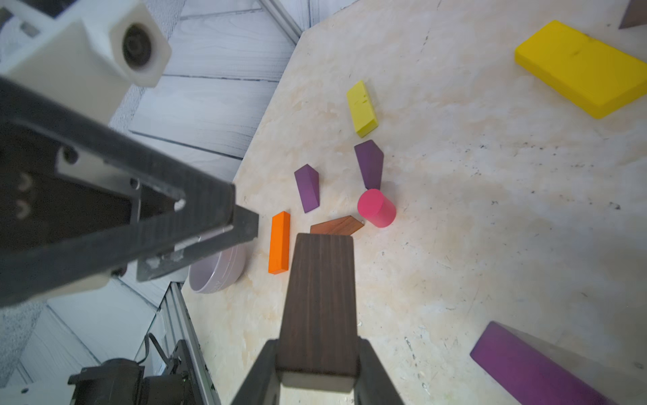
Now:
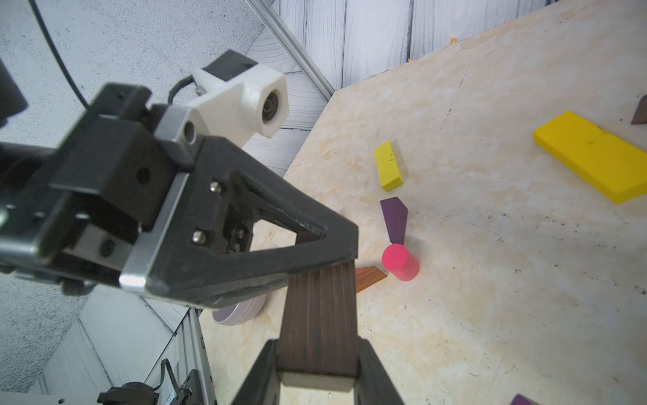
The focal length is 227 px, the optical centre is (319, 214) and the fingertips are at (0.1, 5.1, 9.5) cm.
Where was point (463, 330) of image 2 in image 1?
[440, 268]
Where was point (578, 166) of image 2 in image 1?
[560, 82]
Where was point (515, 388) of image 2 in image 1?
[489, 316]
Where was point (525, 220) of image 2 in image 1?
[503, 150]
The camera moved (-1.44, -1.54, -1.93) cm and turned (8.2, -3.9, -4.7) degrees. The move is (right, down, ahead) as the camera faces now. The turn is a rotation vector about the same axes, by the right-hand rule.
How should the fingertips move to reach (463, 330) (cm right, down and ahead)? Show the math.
Same point in image 1: (440, 268)
Lens distortion: small, but non-square pixels can throw off triangulation
Depth ≈ 19.8 cm
Right of the camera ≈ 12.6 cm
Down from the camera ≈ 9.4 cm
Offset = (right, down, depth) - fingertips = (12.6, 9.4, 19.8) - (0.1, 5.1, 9.5) = (12.5, 4.3, 10.3) cm
Is that point where the fingertips would close? no
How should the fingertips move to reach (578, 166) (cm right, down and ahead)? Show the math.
Same point in image 1: (560, 82)
Lens distortion: small, but non-square pixels can throw off triangulation
Depth ≈ 18.7 cm
Right of the camera ≈ 21.5 cm
Down from the camera ≈ -3.8 cm
Offset = (right, down, depth) - fingertips = (21.5, -3.8, 18.7) - (0.1, 5.1, 9.5) = (21.4, -8.9, 9.2) cm
Is that point where the fingertips would close? no
